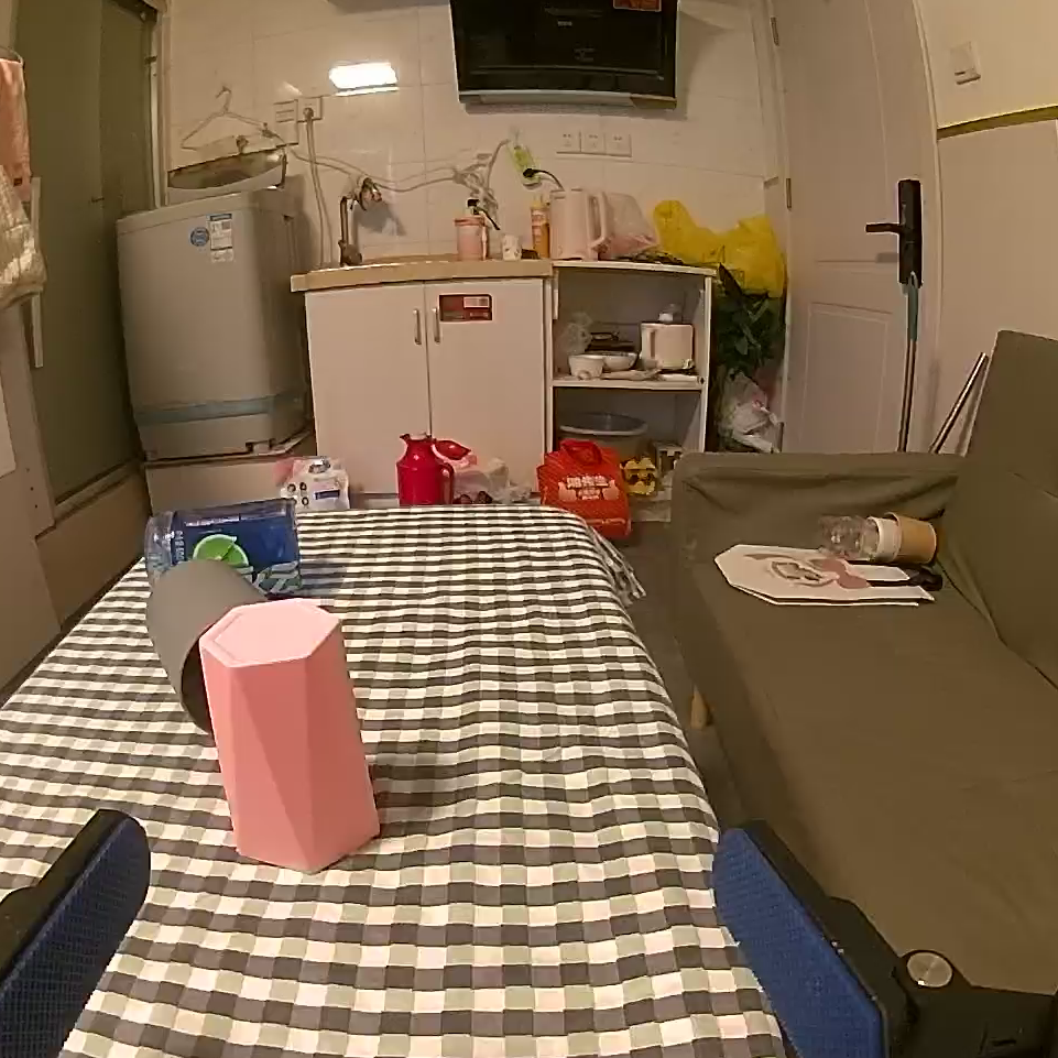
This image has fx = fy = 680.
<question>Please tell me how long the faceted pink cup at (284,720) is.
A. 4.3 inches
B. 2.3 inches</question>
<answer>A.</answer>
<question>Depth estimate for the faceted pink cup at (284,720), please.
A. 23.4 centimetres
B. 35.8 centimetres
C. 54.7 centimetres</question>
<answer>A.</answer>
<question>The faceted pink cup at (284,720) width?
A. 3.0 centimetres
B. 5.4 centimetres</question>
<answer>B.</answer>
